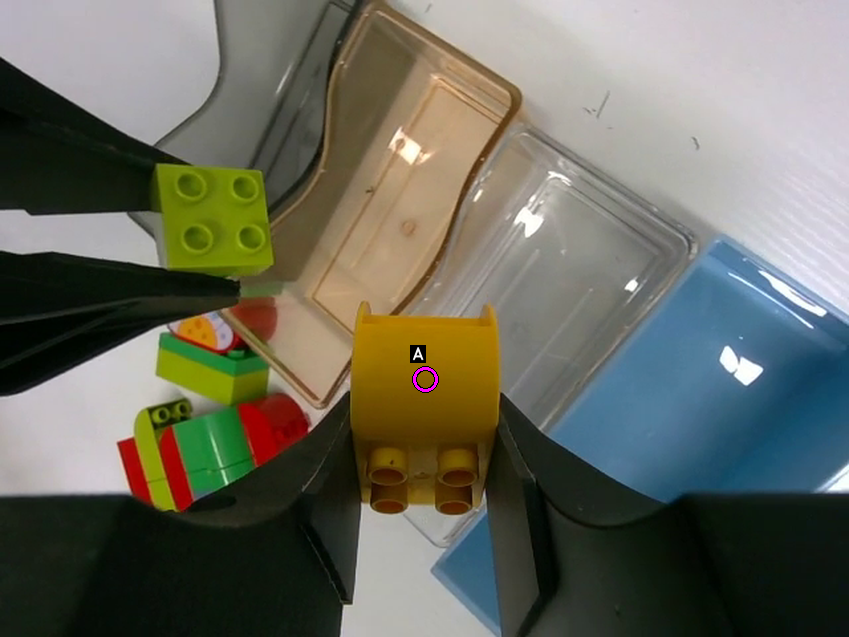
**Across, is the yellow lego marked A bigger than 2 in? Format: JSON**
{"estimate": false}

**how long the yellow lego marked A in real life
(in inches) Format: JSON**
{"estimate_in": 1.8}

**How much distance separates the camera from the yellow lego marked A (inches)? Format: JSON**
{"estimate_in": 4.4}

